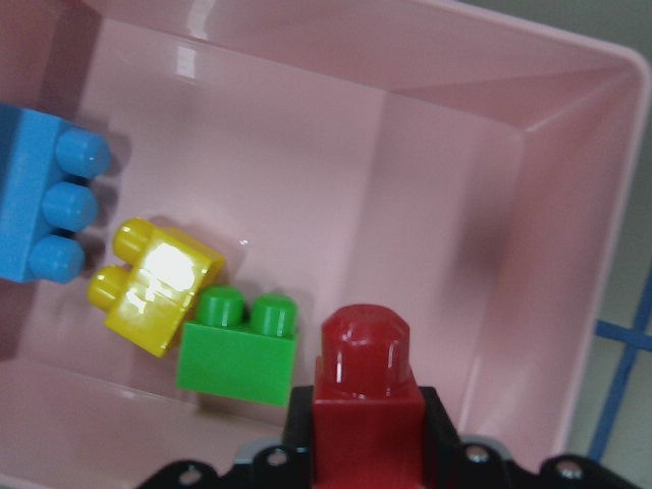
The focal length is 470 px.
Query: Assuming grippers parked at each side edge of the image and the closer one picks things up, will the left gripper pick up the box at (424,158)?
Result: no
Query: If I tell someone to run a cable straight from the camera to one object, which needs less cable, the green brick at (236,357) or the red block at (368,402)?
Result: the red block
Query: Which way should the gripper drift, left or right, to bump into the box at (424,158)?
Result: right
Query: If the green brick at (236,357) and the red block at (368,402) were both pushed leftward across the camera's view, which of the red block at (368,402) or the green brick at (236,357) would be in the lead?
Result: the green brick
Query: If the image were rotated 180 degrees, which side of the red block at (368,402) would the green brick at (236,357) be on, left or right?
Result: right
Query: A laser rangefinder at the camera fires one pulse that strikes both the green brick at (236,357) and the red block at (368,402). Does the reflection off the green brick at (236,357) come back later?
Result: yes
